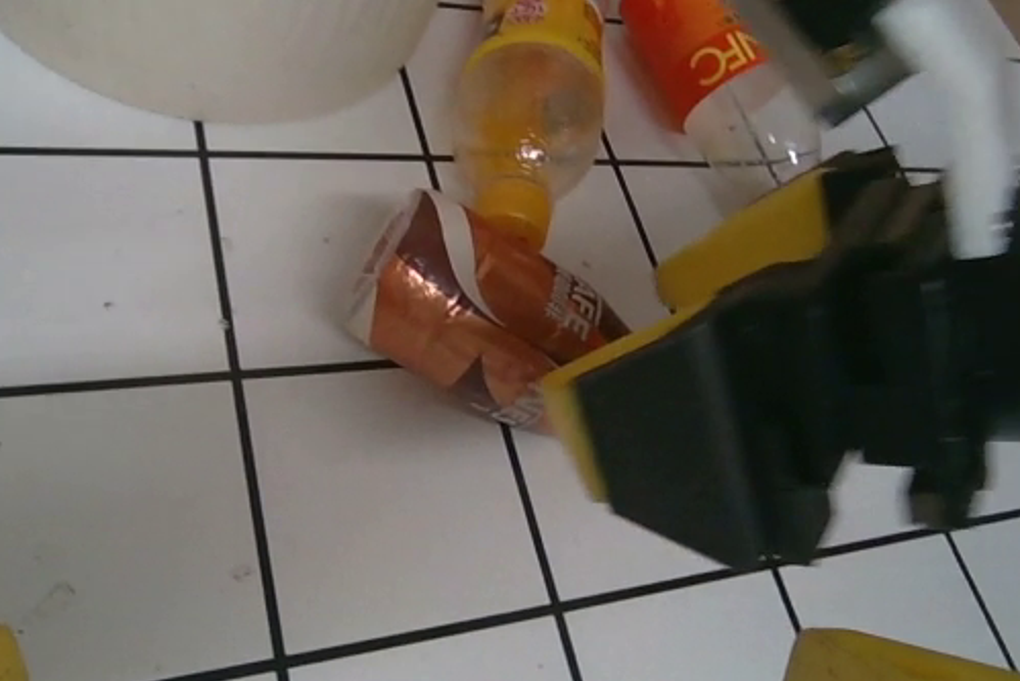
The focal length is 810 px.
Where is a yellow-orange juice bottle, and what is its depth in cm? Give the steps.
Location: (530, 97)
Endpoints: (470, 56), (602, 68)
Size in the image = sqrt((602 - 470)^2 + (68 - 56)^2) = 133 px
Physical size ≈ 5.5 cm
Depth = focal length * physical size / size in the image = 810 * 5.5 / 133 = 33.5 cm
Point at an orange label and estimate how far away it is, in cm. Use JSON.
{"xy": [693, 46], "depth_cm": 38.7}
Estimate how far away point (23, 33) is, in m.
0.315
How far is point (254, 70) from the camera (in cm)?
31.1
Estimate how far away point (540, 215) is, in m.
0.308
